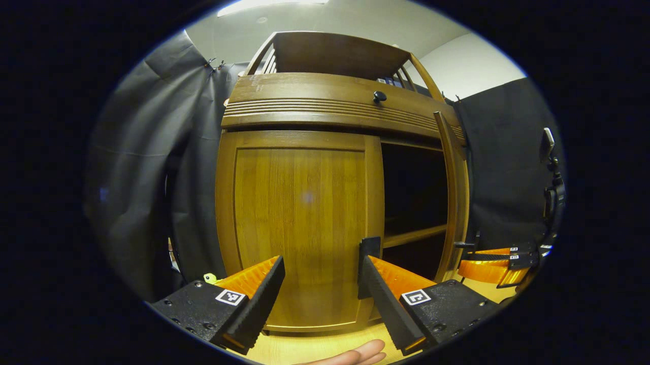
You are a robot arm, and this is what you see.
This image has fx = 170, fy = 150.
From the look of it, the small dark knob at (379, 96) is 232 mm from the camera.
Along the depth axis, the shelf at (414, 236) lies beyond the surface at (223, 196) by 82 mm.
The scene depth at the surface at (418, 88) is 647 mm.
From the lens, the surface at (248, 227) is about 201 mm away.
